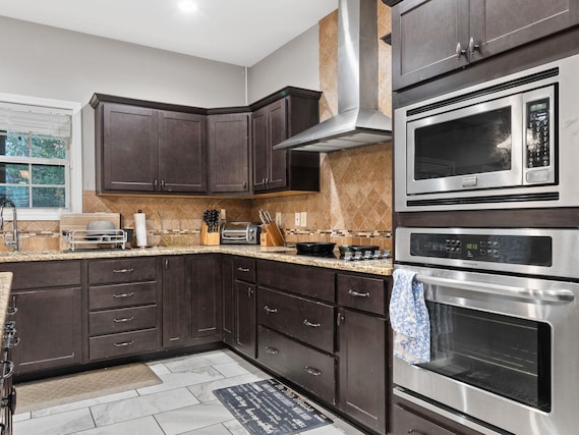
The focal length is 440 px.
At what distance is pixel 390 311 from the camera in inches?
81.6

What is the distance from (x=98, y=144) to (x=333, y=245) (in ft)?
7.72

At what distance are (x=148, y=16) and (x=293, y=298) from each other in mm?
2686

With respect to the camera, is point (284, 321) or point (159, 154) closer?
point (284, 321)

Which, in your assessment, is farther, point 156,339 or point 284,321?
point 156,339

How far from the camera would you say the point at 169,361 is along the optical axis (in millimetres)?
3772

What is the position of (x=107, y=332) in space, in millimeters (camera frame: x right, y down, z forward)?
(-1451, 916, 3544)

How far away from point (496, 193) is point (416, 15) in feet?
3.09

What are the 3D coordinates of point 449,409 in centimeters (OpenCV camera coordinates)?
(67, 80, 185)

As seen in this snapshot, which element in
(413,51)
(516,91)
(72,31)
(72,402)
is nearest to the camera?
(516,91)

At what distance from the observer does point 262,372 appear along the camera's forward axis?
3.44 meters

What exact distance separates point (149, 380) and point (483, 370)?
2481mm

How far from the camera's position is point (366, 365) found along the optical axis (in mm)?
2353

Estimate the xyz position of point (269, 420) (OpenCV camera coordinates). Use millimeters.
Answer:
(-121, 1204, 2639)

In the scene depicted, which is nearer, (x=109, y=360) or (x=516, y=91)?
(x=516, y=91)

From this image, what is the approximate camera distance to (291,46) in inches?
169

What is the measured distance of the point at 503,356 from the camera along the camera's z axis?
5.43 feet

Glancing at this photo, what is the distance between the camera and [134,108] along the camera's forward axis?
404cm

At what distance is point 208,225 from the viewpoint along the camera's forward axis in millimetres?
4474

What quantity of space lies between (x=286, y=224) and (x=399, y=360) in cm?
239

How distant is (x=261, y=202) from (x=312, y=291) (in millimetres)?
2178

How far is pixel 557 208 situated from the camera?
1494 mm

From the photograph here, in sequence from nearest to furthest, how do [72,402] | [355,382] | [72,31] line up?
[355,382]
[72,402]
[72,31]
